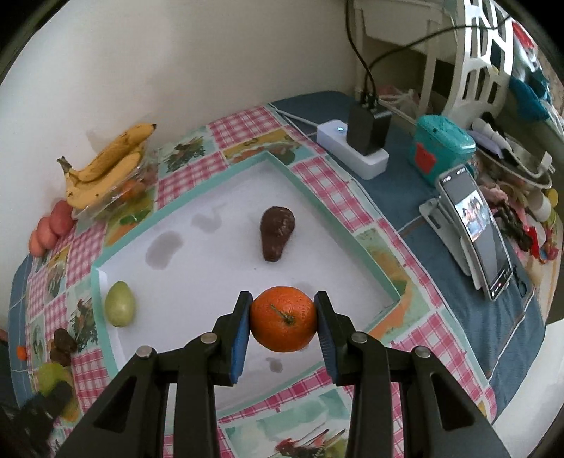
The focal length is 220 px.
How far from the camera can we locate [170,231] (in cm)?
25.3

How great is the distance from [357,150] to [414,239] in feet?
0.45

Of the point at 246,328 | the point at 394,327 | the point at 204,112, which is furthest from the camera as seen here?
the point at 204,112

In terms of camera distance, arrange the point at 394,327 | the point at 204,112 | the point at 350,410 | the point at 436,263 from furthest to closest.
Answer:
the point at 204,112
the point at 436,263
the point at 394,327
the point at 350,410

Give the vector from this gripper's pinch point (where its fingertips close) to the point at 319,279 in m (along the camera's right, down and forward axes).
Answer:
(0.036, 0.000, 0.076)

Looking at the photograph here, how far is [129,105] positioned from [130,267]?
0.33 metres

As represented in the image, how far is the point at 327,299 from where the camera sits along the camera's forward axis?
108 millimetres

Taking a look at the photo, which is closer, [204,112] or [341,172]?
[341,172]

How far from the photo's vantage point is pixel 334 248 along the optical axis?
0.22 meters

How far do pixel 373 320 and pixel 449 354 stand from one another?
0.10 meters

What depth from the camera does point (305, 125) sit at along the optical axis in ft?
1.14

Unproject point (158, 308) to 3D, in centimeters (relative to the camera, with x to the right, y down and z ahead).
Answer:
(-13.8, 7.5, 20.8)

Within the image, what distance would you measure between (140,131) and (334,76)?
45.6 centimetres

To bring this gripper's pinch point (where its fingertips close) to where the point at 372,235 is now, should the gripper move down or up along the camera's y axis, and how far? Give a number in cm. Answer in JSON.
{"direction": "up", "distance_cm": 4.4}

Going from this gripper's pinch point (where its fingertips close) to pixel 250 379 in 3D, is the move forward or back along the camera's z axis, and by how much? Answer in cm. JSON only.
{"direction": "forward", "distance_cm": 3.8}

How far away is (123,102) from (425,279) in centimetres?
57.3

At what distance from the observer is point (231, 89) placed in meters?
0.36

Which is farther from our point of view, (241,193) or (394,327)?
(241,193)

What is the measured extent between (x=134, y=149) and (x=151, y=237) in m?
0.17

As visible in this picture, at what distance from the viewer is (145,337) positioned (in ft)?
0.63

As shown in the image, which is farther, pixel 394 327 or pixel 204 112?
pixel 204 112

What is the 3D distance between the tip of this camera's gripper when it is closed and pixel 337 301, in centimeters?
8.5

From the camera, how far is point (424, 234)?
8.61 inches

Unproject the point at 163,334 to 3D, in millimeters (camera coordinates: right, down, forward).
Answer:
(-126, 100, 193)

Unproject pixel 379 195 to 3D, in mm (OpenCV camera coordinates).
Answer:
(127, -60, 253)

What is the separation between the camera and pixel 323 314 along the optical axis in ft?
0.31

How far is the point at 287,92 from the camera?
413 millimetres
